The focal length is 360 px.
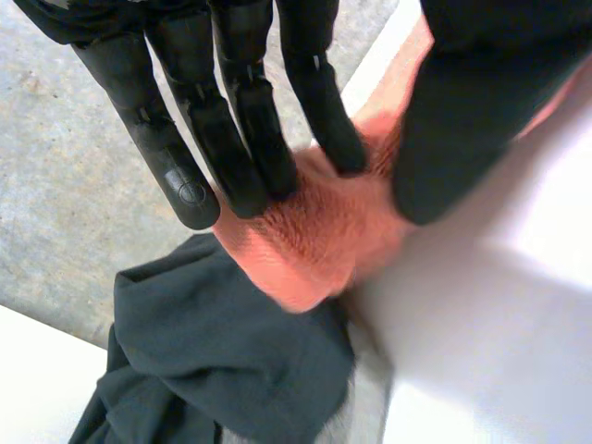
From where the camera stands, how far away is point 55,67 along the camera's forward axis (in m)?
0.544

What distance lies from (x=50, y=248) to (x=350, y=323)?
1.812 feet

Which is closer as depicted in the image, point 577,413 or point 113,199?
point 577,413

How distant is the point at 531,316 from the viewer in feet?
0.515

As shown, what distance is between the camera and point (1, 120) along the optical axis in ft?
1.755

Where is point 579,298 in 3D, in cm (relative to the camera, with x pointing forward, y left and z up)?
(14.7, -11.5, -3.0)

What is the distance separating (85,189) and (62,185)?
33 mm

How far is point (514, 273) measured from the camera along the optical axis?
17.4 centimetres

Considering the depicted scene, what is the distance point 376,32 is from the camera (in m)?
0.684

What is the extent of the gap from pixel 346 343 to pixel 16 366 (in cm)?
56.7

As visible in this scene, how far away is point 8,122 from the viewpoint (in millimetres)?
538

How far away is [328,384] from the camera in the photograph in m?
0.206

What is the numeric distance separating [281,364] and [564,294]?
0.485 ft

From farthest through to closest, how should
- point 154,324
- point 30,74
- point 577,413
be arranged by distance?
1. point 30,74
2. point 154,324
3. point 577,413

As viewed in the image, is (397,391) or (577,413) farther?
(397,391)

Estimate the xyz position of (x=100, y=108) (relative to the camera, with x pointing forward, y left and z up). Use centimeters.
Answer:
(57.0, 31.1, 18.4)

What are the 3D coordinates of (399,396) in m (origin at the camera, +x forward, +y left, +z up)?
(0.189, -0.053, -0.090)

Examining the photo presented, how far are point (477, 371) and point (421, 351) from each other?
1.34 inches

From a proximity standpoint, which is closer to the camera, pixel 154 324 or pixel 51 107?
pixel 154 324

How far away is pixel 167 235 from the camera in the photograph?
0.629m

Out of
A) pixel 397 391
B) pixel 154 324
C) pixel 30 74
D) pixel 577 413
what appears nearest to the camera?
pixel 577 413

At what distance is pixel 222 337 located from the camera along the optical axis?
228 mm
